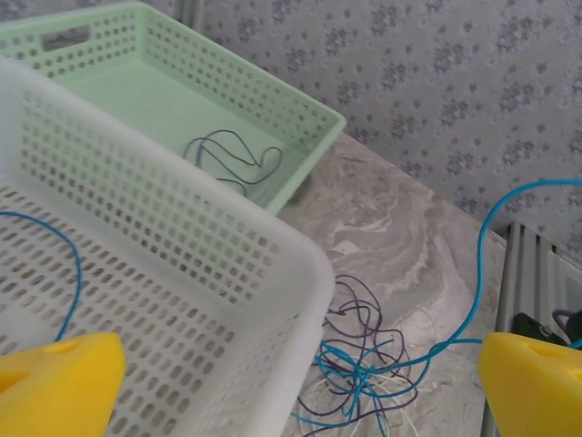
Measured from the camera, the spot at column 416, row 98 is 59 centimeters away.
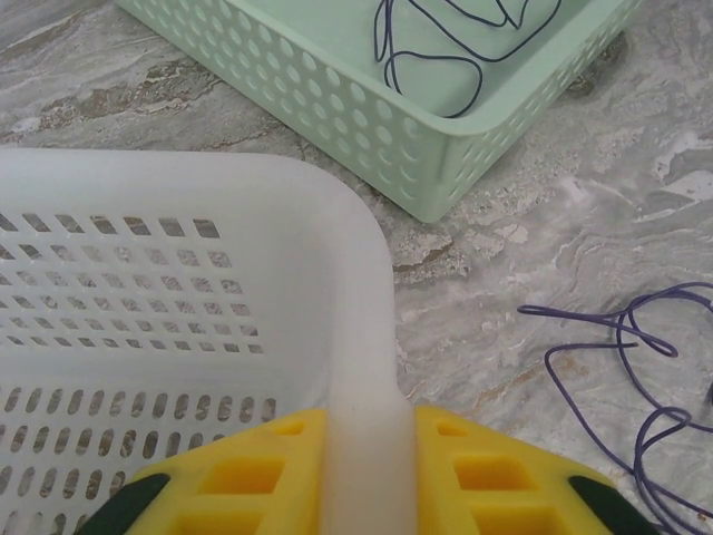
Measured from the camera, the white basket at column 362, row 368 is 9 centimeters away.
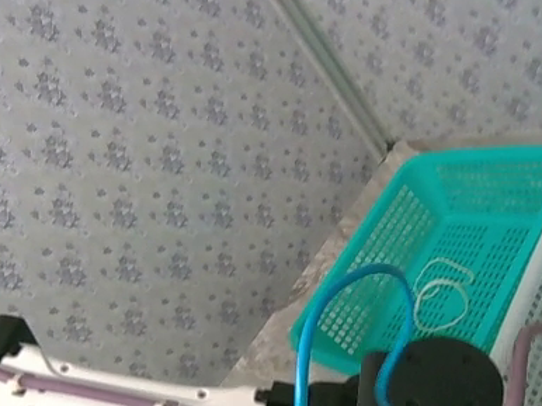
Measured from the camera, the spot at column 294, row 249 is 104 centimeters away.
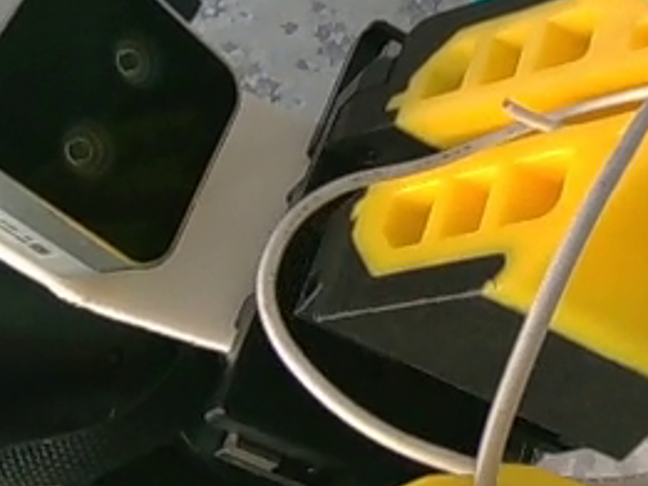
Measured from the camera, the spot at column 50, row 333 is 22 centimeters away.
